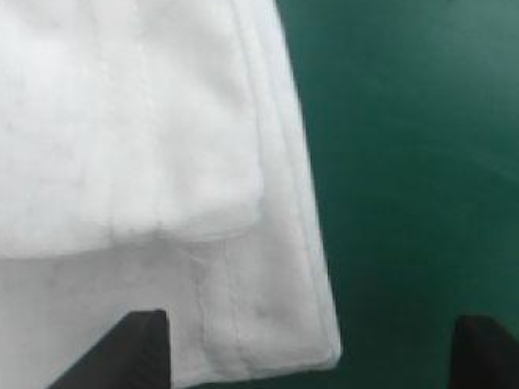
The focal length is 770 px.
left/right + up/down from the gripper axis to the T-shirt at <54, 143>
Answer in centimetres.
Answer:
4.0 centimetres left / 3.4 centimetres up
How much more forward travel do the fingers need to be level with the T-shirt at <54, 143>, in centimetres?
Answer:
1.2 centimetres
